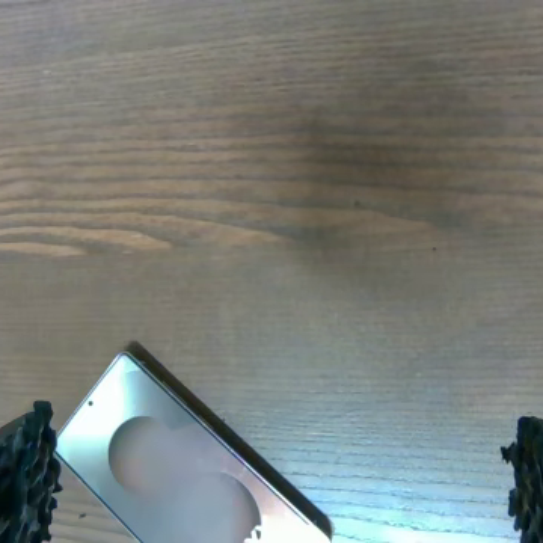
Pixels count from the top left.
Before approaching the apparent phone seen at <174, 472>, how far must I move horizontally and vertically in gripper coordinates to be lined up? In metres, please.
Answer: 0.070 metres to the left; 0.155 metres down
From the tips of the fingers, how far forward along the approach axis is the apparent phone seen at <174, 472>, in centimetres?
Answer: 13.1 centimetres
